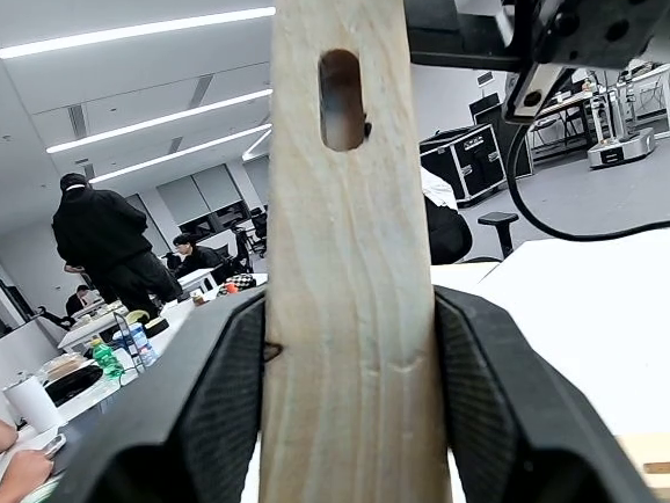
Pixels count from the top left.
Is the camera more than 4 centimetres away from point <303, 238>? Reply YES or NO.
YES
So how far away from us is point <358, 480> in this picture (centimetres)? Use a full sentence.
The camera sees point <358, 480> at a depth of 7 centimetres.
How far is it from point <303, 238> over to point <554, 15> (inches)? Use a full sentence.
As the crow flies, point <303, 238> to point <554, 15> is 5 inches.
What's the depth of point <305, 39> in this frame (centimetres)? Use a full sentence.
The distance from the camera to point <305, 39> is 10 centimetres.
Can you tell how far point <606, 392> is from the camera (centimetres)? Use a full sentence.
Relative to the camera, point <606, 392> sits at a depth of 37 centimetres.
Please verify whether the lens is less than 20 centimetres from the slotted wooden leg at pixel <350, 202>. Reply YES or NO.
YES
